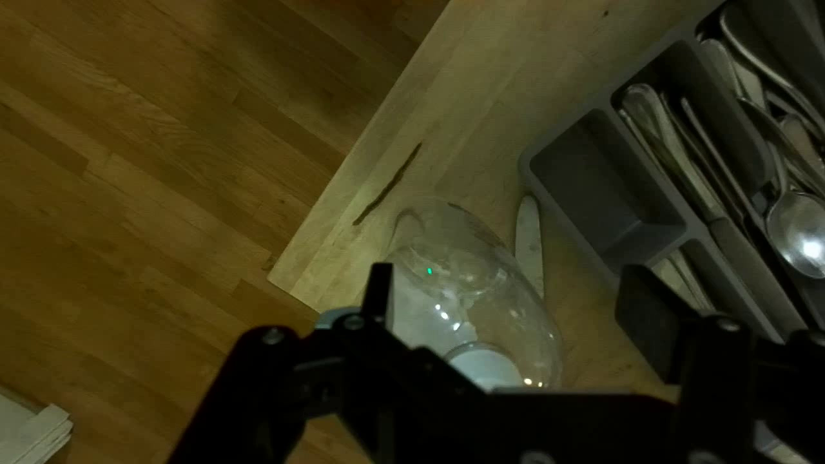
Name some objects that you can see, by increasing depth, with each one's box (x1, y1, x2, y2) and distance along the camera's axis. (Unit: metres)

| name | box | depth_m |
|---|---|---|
| clear glass | [386, 198, 561, 390] | 0.185 |
| metal spoon | [720, 5, 825, 133] | 0.325 |
| metal spoon | [739, 100, 825, 279] | 0.344 |
| gray cutlery tray | [519, 2, 825, 341] | 0.359 |
| white paper stack | [0, 395, 73, 464] | 1.332 |

